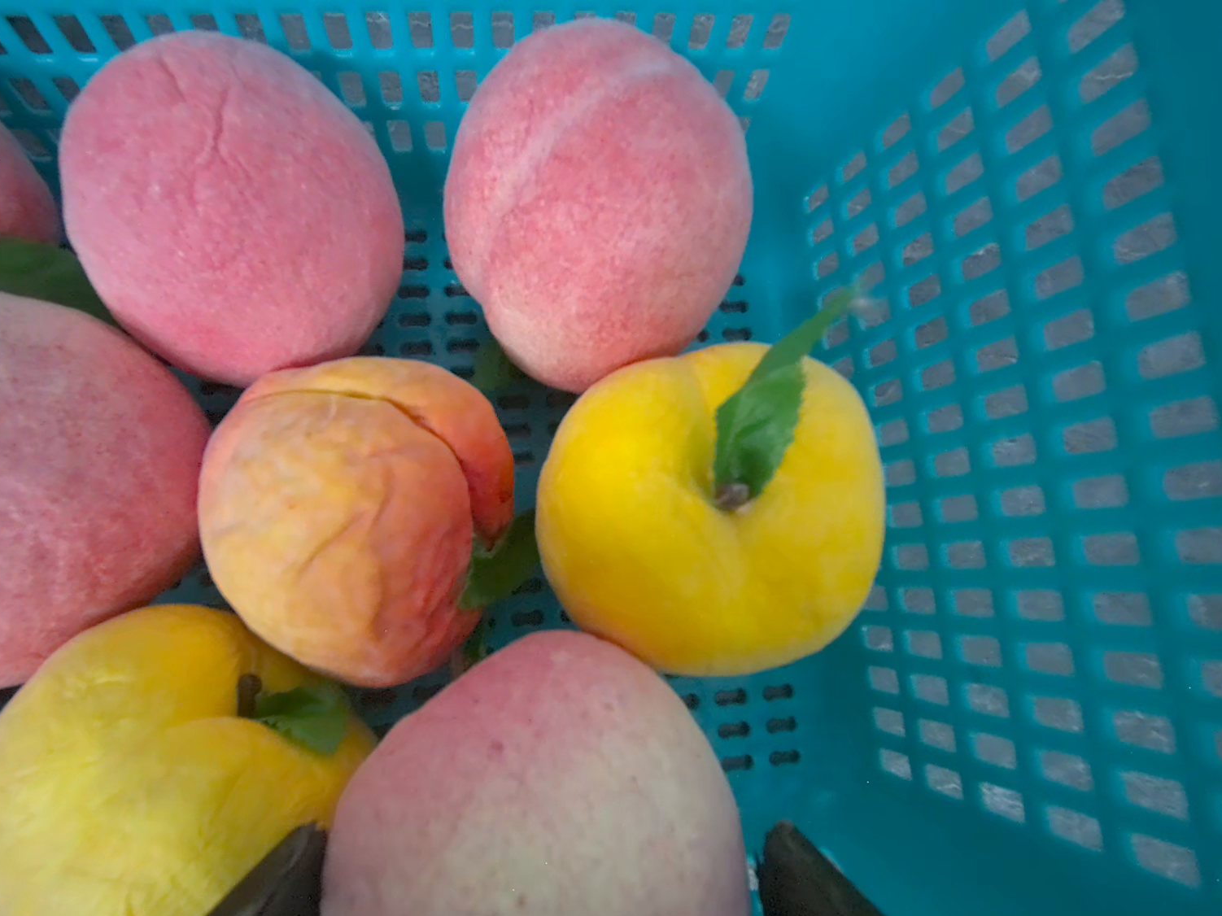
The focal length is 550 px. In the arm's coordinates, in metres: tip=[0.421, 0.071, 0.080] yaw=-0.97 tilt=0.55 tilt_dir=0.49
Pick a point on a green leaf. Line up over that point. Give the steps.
Green leaf: at (303, 713)
Going straight down, the gripper lands at: (547, 796)
Gap right in the picture ~ -0.050 m
Gap up in the picture ~ 0.007 m
Picture right, in the arm's axes = (cos(yaw), sin(yaw)) = (cos(-0.97), sin(-0.97)) = (0.565, -0.825)
Picture up, in the arm's axes = (-sin(yaw), cos(yaw)) = (0.825, 0.565)
Move = gap right * picture right + gap up * picture up = -0.050 * (0.565, -0.825) + 0.007 * (0.825, 0.565) = (-0.022, 0.045) m
Target = tip + move = (0.421, 0.071) + (-0.022, 0.045) = (0.399, 0.116) m
Distance to move = sqrt((-0.022)**2 + 0.045**2) = 0.050 m
Already lined up (within 0.02 m)? 0.050 >= 0.02, so no
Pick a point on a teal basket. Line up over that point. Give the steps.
Teal basket: at (1051, 754)
Going straight down, the gripper lands at: (547, 796)
Gap right in the picture ~ 0.109 m
Gap up in the picture ~ 0.000 m
Picture right, in the arm's axes = (cos(yaw), sin(yaw)) = (cos(-0.97), sin(-0.97)) = (0.565, -0.825)
Picture up, in the arm's axes = (-sin(yaw), cos(yaw)) = (0.825, 0.565)
Move = gap right * picture right + gap up * picture up = 0.109 * (0.565, -0.825) + 0.000 * (0.825, 0.565) = (0.062, -0.090) m
Target = tip + move = (0.421, 0.071) + (0.062, -0.090) = (0.483, -0.019) m
Distance to move = sqrt(0.062**2 + (-0.090)**2) = 0.109 m
Already lined up (within 0.02 m)? 0.109 >= 0.02, so no
